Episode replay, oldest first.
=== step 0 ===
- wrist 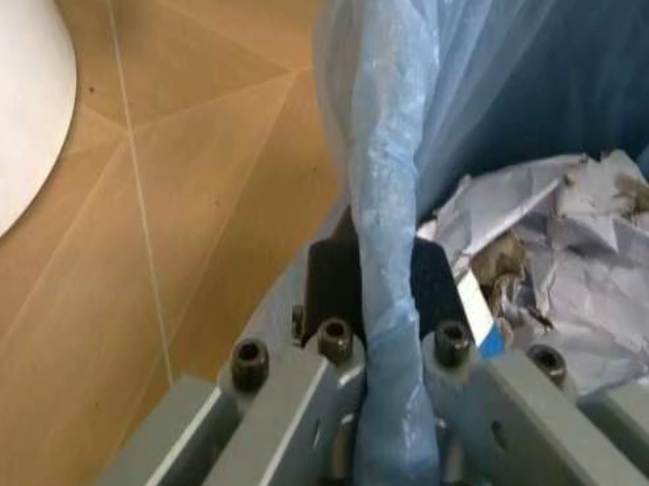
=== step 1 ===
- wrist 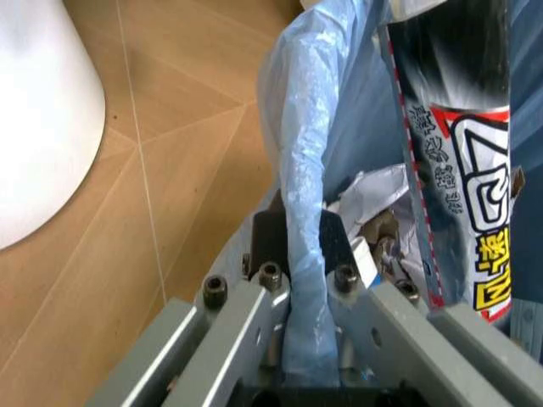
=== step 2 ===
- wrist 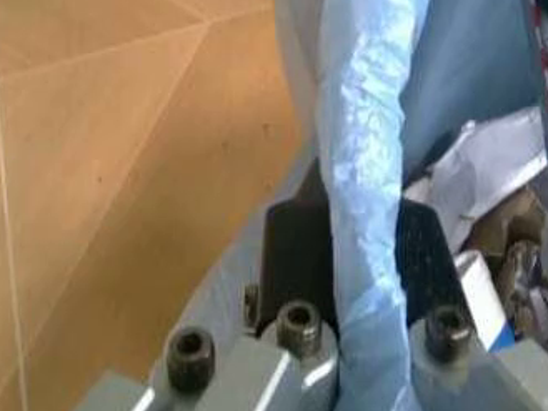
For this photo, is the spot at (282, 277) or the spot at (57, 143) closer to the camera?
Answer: The spot at (282, 277).
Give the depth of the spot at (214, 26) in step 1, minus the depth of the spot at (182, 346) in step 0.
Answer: 16.8 cm.
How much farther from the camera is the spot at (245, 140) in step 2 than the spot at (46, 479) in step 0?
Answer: 11.5 cm.
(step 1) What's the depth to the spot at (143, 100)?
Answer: Roughly 51.6 cm.
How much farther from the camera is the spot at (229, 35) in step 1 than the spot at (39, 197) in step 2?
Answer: 11.7 cm.
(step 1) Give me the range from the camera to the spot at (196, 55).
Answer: Roughly 55.6 cm.
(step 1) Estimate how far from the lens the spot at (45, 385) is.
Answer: Roughly 36.5 cm.
